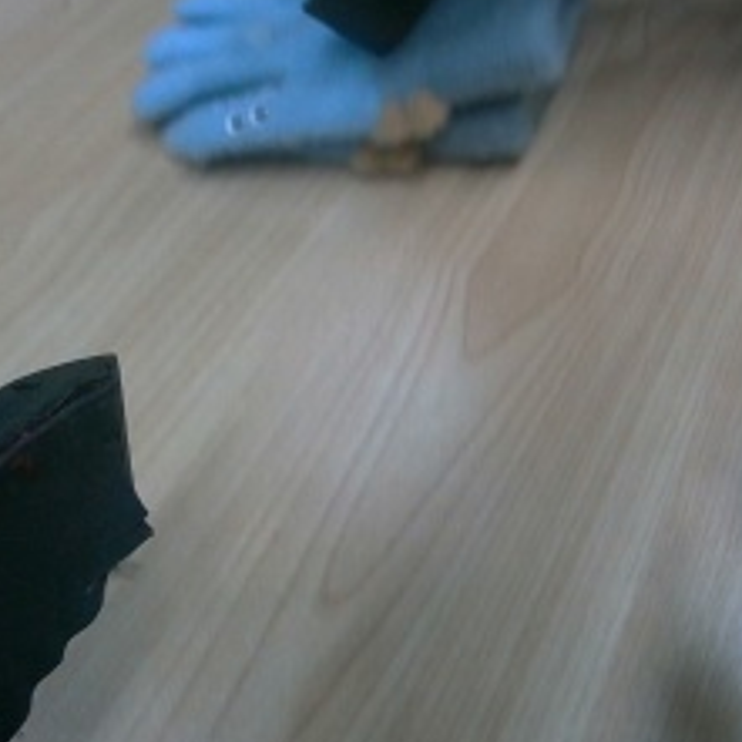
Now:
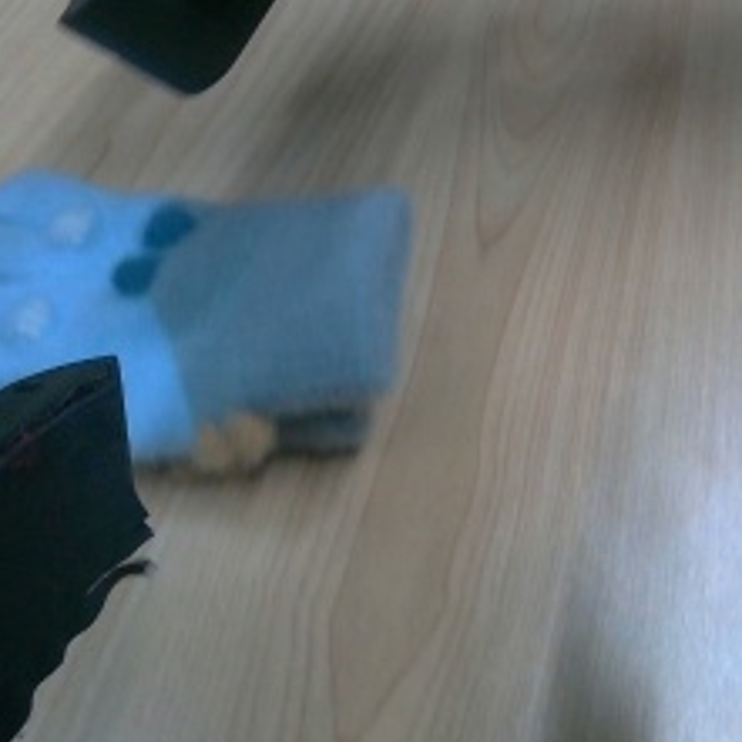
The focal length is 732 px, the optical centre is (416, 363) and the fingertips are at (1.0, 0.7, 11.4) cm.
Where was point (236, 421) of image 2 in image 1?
[416, 98]
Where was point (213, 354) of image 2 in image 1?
[404, 41]
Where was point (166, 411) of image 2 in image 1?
[358, 93]
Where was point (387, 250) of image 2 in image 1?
out of view
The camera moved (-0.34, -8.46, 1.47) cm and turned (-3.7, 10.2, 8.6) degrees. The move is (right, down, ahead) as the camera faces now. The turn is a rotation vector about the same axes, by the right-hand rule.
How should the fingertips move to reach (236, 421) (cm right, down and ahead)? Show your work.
Match in image 1: (416, 98)
Lens distortion: small
Corrected for the turn = (416, 98) rotated by (3.7, -10.2, -8.6) degrees = (237, 50)
Disparity in y = 50 - 421 = -371 px
Pixels from centre = 50 - 363 = -313 px
Depth = (focal length * move down - pixels from centre * move ahead) / disparity = (732 * (-8.46) - (-313) * 1.47) / (-371) = (-6192.72 - (-460.11)) / (-371) = -5732.61 / (-371) = 15.5 cm
Right of the camera = (x - centre x) * depth / focal length = (236 - 416) * 15.5 / 732 = -3.8 cm
Down from the camera = (y - centre y) * depth / focal length = (421 - 363) * 15.5 / 732 = 1.2 cm
Offset = (right, down, depth) - fingertips = (-3.8, 1.2, 15.5) - (1.0, 0.7, 11.4) = (-4.8, 0.5, 4.1) cm
Would the fingertips close on that exact spot? no
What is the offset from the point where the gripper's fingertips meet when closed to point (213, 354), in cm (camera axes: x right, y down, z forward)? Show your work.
Match in image 1: (404, 41)
Lens distortion: small
Corrected for the turn = (404, 41) rotated by (3.7, -10.2, -8.6) degrees = (215, -10)
Disparity in y = -10 - 354 = -364 px
Pixels from centre = -10 - 363 = -373 px
Depth = (focal length * move down - pixels from centre * move ahead) / disparity = (732 * (-8.46) - (-373) * 1.47) / (-364) = (-6192.72 - (-548.31)) / (-364) = -5644.41 / (-364) = 15.5 cm
Right of the camera = (x - centre x) * depth / focal length = (213 - 416) * 15.5 / 732 = -4.3 cm
Down from the camera = (y - centre y) * depth / focal length = (354 - 363) * 15.5 / 732 = -0.2 cm
Offset = (right, down, depth) - fingertips = (-4.3, -0.2, 15.5) - (1.0, 0.7, 11.4) = (-5.3, -0.9, 4.1) cm
Would the fingertips close on that exact spot? no
